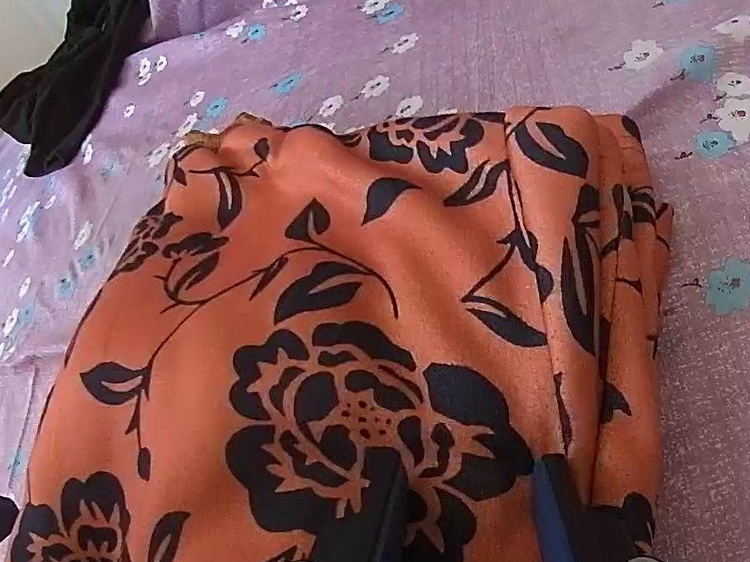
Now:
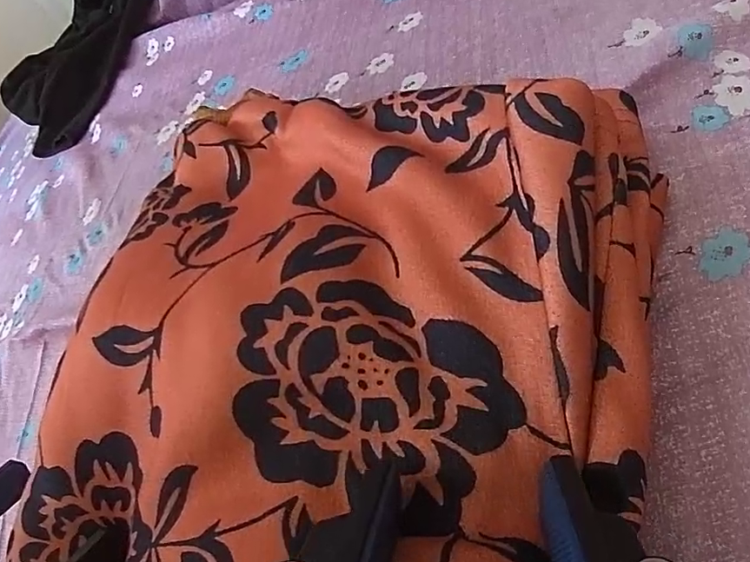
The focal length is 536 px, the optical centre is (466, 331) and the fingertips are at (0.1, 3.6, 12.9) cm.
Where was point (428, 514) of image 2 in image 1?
[430, 559]
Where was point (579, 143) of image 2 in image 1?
[582, 176]
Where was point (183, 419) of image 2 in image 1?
[175, 463]
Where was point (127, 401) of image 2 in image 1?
[114, 441]
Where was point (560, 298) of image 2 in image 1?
[565, 343]
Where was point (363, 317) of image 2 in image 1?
[362, 362]
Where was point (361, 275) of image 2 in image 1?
[359, 317]
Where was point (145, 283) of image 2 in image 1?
[134, 318]
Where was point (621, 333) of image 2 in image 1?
[627, 375]
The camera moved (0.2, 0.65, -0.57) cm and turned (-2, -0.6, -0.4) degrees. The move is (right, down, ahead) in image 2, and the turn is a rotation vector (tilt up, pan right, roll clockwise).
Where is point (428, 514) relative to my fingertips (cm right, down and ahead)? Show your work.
In image 1: (430, 559)
Lens distortion: too large to triangulate
Estimated depth ≈ 10.9 cm
Right of the camera ≈ -0.8 cm
Down from the camera ≈ 3.9 cm
Offset = (right, down, depth) − fingertips = (-0.8, 3.9, 10.9) − (0.1, 3.6, 12.9) = (-0.9, 0.3, -2.0) cm
Between the fingers? yes
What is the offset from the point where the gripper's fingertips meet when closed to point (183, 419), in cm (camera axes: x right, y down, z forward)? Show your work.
In image 1: (175, 463)
Lens distortion: too large to triangulate
Estimated depth ≈ 13.4 cm
Right of the camera ≈ -7.9 cm
Down from the camera ≈ 2.5 cm
Offset = (right, down, depth) − fingertips = (-7.9, 2.5, 13.4) − (0.1, 3.6, 12.9) = (-8.0, -1.1, 0.5) cm
Between the fingers? no
